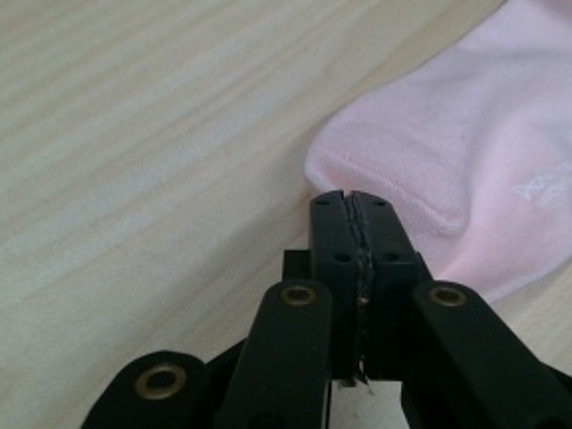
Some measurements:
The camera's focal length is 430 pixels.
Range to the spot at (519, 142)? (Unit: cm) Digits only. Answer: 12.8
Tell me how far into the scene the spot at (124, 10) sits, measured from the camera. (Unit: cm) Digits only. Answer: 14.4
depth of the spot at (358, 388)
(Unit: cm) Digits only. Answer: 11.0
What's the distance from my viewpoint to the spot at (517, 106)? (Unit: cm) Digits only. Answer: 13.4
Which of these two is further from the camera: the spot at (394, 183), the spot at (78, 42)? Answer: spot at (78, 42)
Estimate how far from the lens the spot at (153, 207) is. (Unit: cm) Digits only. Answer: 12.5
